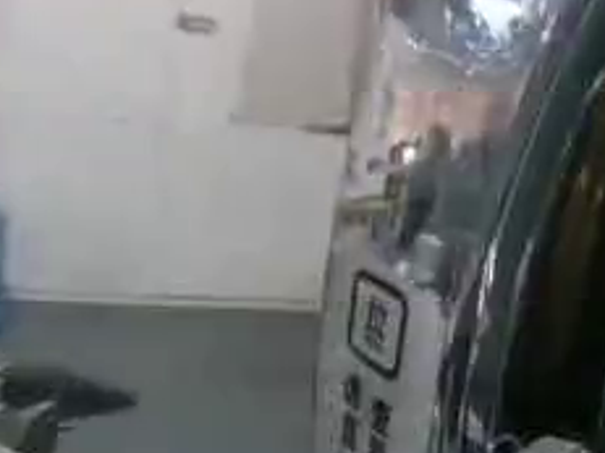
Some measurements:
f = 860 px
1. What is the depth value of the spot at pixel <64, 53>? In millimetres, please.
Around 3287 mm.
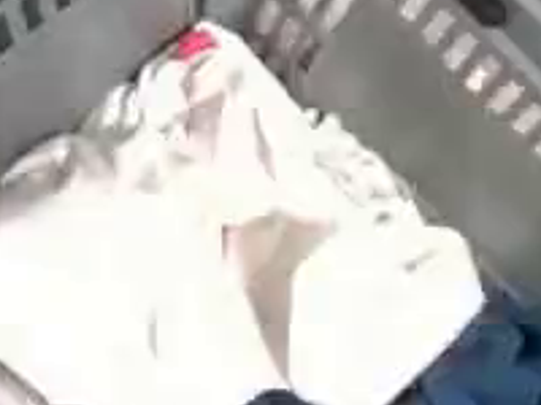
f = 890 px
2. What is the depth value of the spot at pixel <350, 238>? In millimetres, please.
Around 444 mm.
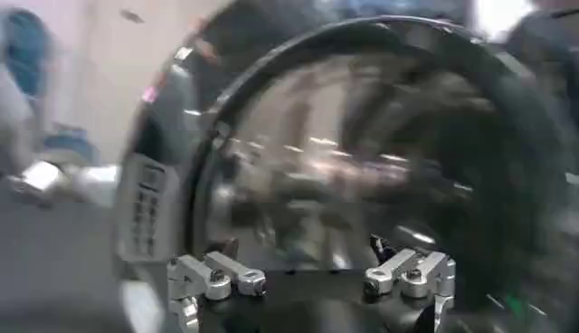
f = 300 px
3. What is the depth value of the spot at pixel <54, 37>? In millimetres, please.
Around 2644 mm.
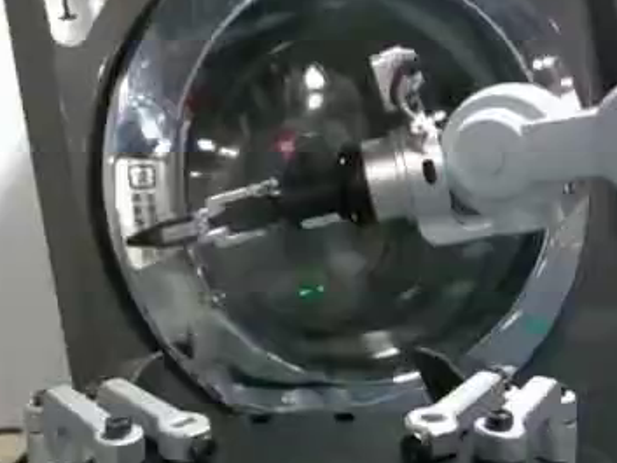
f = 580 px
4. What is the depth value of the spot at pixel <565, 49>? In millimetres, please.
Around 704 mm.
